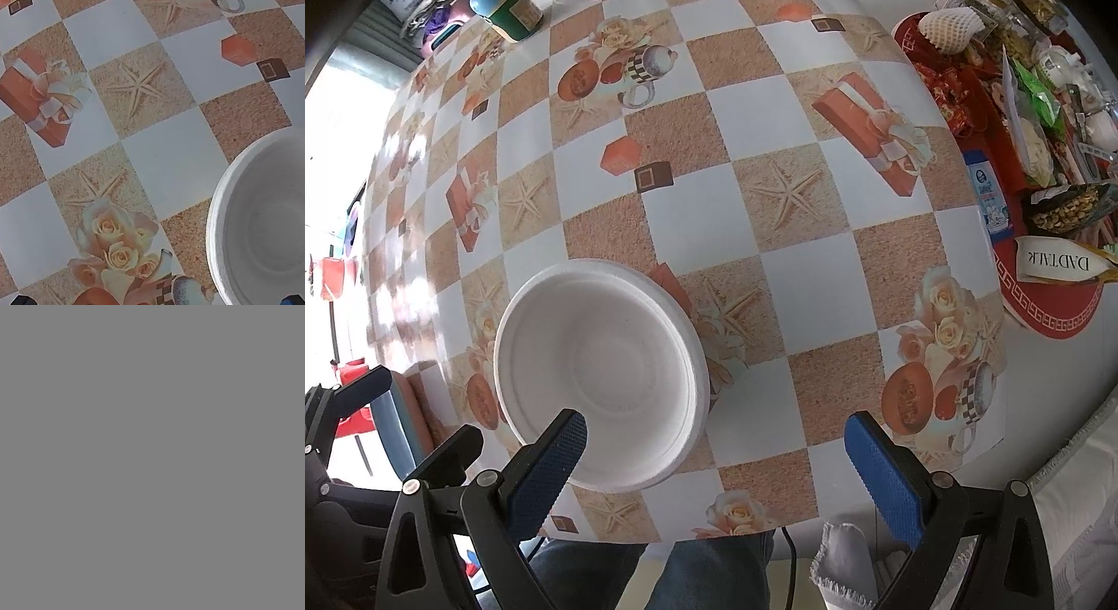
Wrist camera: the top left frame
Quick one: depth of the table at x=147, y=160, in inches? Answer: About 8.3 inches.
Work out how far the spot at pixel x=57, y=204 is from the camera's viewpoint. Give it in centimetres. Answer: About 20.6 centimetres.
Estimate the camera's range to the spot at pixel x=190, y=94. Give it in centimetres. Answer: About 22.0 centimetres.
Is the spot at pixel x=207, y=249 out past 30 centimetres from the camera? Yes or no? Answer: No.
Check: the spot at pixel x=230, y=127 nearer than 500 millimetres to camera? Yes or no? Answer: Yes.
